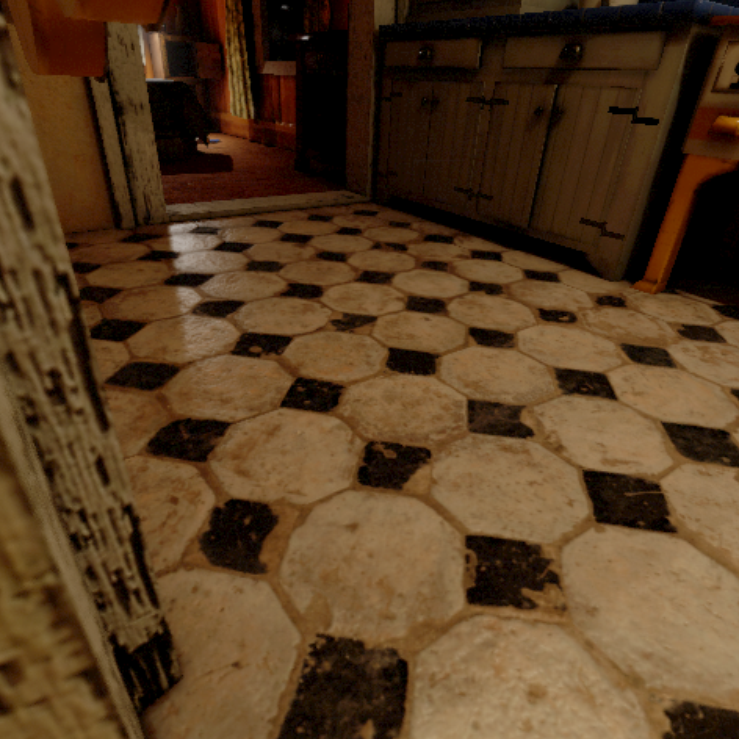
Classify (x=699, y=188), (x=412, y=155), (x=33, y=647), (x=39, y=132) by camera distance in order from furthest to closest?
1. (x=412, y=155)
2. (x=39, y=132)
3. (x=699, y=188)
4. (x=33, y=647)

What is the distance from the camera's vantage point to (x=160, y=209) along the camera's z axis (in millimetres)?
2249

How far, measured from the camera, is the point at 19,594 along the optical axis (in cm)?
23

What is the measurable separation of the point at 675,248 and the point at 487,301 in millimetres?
668

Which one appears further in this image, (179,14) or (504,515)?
(179,14)

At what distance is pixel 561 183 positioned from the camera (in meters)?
1.90

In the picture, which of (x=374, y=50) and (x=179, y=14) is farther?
(x=179, y=14)

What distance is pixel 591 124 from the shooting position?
1.76 m

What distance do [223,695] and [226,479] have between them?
36 centimetres

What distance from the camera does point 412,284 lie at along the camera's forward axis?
5.66ft

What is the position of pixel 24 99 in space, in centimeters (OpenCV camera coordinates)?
(-19, -15, 27)

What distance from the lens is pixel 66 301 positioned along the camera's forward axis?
0.32m

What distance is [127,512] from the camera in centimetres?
42

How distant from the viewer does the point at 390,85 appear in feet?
8.26

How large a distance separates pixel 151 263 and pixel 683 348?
1.71 metres

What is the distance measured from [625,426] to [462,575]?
0.55 metres

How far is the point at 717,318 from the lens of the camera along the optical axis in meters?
1.57

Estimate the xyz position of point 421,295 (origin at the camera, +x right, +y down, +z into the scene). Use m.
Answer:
(0.17, -0.24, 1.64)

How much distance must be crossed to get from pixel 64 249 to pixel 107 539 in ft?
0.79

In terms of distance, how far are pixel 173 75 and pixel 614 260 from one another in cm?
550

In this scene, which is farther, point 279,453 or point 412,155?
point 412,155

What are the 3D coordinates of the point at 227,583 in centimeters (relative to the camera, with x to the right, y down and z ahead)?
(-19, 29, 66)

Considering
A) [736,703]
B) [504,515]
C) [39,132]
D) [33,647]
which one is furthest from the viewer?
[39,132]
